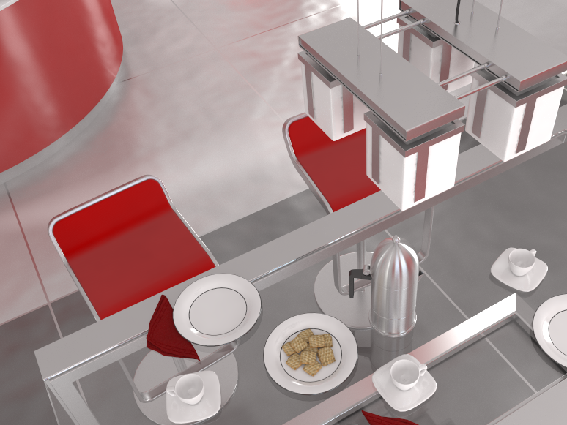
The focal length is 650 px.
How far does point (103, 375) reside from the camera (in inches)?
58.9

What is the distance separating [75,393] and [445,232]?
984mm

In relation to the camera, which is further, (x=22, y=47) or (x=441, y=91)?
(x=22, y=47)

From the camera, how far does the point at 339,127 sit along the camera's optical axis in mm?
1091

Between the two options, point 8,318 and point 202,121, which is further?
point 202,121

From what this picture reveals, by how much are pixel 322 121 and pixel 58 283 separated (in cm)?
227

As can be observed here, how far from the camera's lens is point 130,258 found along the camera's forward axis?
2.09 metres

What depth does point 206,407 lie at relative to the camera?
4.60ft

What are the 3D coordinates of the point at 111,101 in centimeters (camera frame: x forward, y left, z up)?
(402, 104, 68)

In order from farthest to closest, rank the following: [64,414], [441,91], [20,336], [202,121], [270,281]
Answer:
[202,121] > [20,336] > [270,281] > [64,414] > [441,91]

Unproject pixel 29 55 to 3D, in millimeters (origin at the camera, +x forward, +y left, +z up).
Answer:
(3310, 1259, 782)

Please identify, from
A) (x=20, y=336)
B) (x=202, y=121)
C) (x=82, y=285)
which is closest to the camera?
(x=82, y=285)

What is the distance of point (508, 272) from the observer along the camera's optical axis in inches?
62.1

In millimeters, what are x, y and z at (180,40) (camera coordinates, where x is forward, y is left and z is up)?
(4451, 693, 1163)

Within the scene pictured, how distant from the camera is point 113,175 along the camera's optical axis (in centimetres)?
353

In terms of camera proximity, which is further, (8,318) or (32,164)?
(32,164)

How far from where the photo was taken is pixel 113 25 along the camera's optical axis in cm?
407

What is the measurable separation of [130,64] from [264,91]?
98 cm

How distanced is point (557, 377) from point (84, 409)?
1034mm

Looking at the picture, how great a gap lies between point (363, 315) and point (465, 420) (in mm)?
339

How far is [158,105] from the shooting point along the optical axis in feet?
12.9

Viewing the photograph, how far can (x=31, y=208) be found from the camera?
341 centimetres

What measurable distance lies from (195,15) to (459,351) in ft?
12.4
